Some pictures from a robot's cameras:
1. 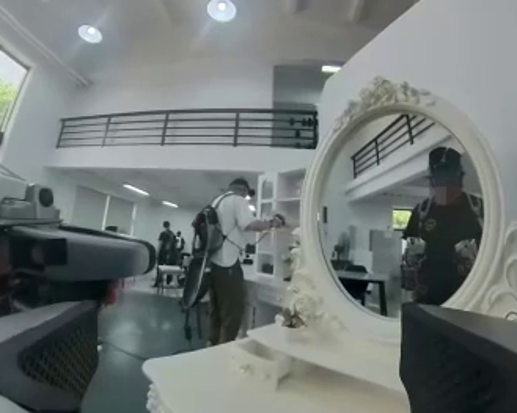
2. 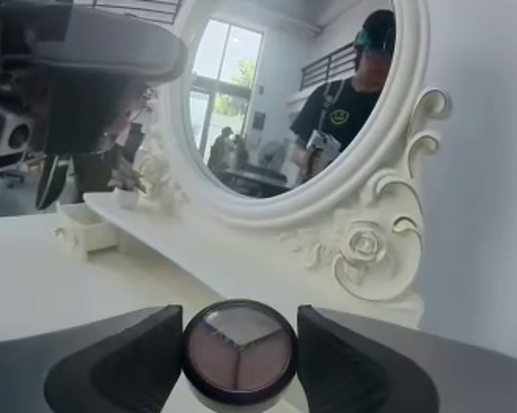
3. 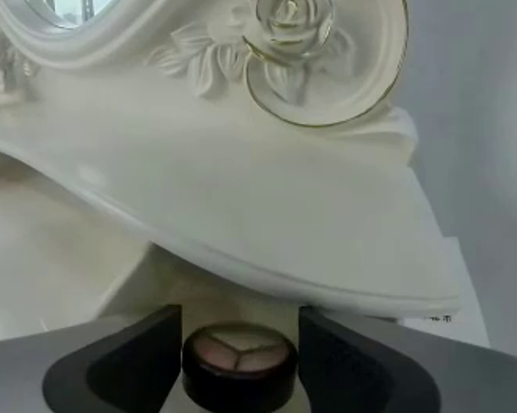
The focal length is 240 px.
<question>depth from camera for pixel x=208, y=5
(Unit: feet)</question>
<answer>0.5 ft</answer>
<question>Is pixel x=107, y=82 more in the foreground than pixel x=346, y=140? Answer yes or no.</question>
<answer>no</answer>
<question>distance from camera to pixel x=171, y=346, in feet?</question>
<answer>0.3 ft</answer>
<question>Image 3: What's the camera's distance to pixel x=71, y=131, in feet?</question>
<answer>0.7 ft</answer>
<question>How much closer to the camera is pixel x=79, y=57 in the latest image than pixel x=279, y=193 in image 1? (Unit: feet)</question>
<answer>7.9 ft</answer>
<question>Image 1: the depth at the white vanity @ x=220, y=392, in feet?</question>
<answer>1.7 ft</answer>
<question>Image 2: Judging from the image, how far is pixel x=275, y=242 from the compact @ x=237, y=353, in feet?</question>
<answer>1.1 ft</answer>
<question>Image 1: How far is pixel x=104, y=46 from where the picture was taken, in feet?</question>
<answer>13.5 ft</answer>
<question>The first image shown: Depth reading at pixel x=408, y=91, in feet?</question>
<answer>1.8 ft</answer>
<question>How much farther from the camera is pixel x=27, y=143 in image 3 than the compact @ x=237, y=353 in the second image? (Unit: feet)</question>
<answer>0.3 ft</answer>
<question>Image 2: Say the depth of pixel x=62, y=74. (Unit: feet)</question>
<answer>0.3 ft</answer>
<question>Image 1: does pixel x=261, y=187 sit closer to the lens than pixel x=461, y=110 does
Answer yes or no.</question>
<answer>no</answer>
